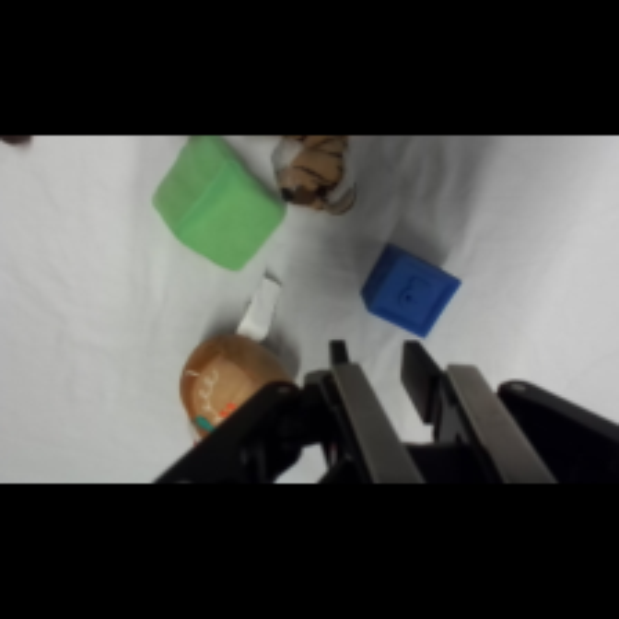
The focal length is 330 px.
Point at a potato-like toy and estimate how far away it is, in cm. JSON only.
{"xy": [227, 379], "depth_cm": 26.6}
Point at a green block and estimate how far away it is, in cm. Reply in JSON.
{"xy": [219, 203], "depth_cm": 25.2}
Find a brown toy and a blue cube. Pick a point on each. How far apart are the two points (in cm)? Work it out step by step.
Brown toy: pixel (313, 169), depth ≈ 24.2 cm
Blue cube: pixel (410, 291), depth ≈ 26.0 cm
Difference in the image plane ≈ 11.5 cm
Depth difference = 26.0 - 24.2 = 1.8 cm
Total distance = sqrt(difference in the image plane^2 + depth difference^2) = sqrt(11.5^2 + 1.8^2) = 11.6 cm
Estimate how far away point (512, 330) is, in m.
0.321
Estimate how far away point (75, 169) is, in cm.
29.1
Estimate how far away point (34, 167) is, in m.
0.291
